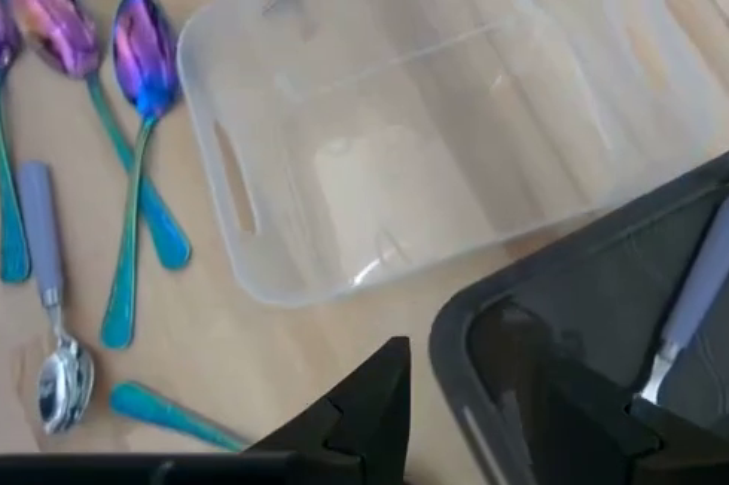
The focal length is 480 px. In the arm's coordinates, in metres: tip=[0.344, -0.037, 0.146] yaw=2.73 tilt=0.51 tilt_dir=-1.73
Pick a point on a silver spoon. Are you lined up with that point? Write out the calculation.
Silver spoon: pixel (64, 380)
Going straight down, the gripper lands at: (481, 343)
Gap right in the picture ≈ -0.230 m
Gap up in the picture ≈ -0.022 m
Picture right, in the arm's axes = (cos(yaw), sin(yaw)) = (cos(2.73), sin(2.73)) = (-0.916, 0.400)
Picture up, in the arm's axes = (-sin(yaw), cos(yaw)) = (-0.400, -0.916)
Move = gap right × picture right + gap up × picture up = -0.230 × (-0.916, 0.400) + (-0.022) × (-0.400, -0.916) = (0.219, -0.072) m
Goal = tip + move = (0.344, -0.037) + (0.219, -0.072) = (0.563, -0.109) m
Length of the move = √(0.219² + (-0.072)²) = 0.231 m
Lined up (within 0.02 m)? 0.231 ≥ 0.02, so no
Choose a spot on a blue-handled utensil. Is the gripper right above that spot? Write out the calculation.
Blue-handled utensil: pixel (137, 402)
Going straight down, the gripper lands at: (481, 343)
Gap right in the picture ≈ -0.196 m
Gap up in the picture ≈ -0.034 m
Picture right, in the arm's axes = (cos(yaw), sin(yaw)) = (cos(2.73), sin(2.73)) = (-0.916, 0.400)
Picture up, in the arm's axes = (-sin(yaw), cos(yaw)) = (-0.400, -0.916)
Move = gap right × picture right + gap up × picture up = -0.196 × (-0.916, 0.400) + (-0.034) × (-0.400, -0.916) = (0.193, -0.047) m
Goal = tip + move = (0.344, -0.037) + (0.193, -0.047) = (0.537, -0.084) m
Length of the move = √(0.193² + (-0.047)²) = 0.199 m
Lined up (within 0.02 m)? 0.199 ≥ 0.02, so no
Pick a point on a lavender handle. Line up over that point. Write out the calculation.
Lavender handle: pixel (34, 188)
Going straight down, the gripper lands at: (481, 343)
Gap right in the picture ≈ -0.272 m
Gap up in the picture ≈ 0.093 m
Picture right, in the arm's axes = (cos(yaw), sin(yaw)) = (cos(2.73), sin(2.73)) = (-0.916, 0.400)
Picture up, in the arm's axes = (-sin(yaw), cos(yaw)) = (-0.400, -0.916)
Move = gap right × picture right + gap up × picture up = -0.272 × (-0.916, 0.400) + 0.093 × (-0.400, -0.916) = (0.212, -0.194) m
Goal = tip + move = (0.344, -0.037) + (0.212, -0.194) = (0.556, -0.231) m
Length of the move = √(0.212² + (-0.194)²) = 0.287 m
Lined up before moving (within 0.02 m)? 0.287 ≥ 0.02, so no
